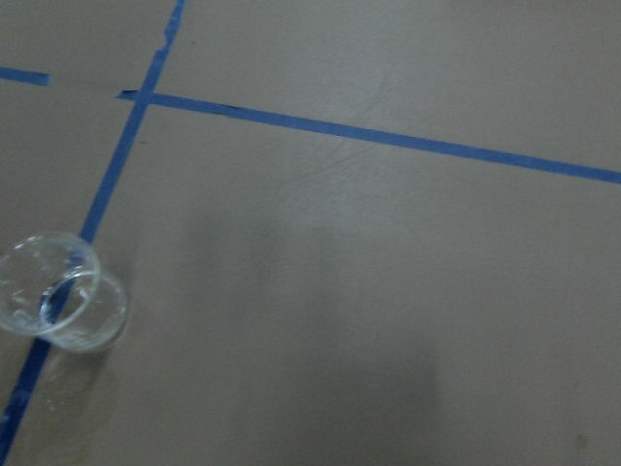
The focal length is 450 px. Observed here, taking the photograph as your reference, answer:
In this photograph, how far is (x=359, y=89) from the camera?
1.116 ft

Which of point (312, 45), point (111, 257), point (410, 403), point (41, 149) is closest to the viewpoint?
point (410, 403)

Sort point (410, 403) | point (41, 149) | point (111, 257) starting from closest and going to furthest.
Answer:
1. point (410, 403)
2. point (111, 257)
3. point (41, 149)

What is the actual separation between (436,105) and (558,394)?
21.2 centimetres

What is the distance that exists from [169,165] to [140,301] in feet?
0.31

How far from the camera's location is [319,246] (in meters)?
0.29

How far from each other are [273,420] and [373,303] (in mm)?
89

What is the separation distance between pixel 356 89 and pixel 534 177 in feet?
0.47

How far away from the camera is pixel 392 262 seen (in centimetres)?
28.7

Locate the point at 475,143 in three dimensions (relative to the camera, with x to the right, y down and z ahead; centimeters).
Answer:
(12.0, -6.5, 32.8)

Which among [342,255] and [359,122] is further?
[359,122]

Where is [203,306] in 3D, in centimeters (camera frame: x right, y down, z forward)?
(-6.5, 4.5, 26.8)

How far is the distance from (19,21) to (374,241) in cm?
32.0

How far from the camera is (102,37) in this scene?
0.34 m

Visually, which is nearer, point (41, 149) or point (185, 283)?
point (185, 283)

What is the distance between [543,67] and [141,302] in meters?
0.35

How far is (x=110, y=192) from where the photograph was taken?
292 mm

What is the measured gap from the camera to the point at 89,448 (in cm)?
23.4

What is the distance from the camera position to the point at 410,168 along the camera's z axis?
1.035ft

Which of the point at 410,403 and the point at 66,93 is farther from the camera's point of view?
the point at 66,93

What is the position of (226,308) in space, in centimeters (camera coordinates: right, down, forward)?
(-5.1, 4.6, 26.8)

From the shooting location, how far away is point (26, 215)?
28.3 cm

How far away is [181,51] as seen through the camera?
1.127 feet
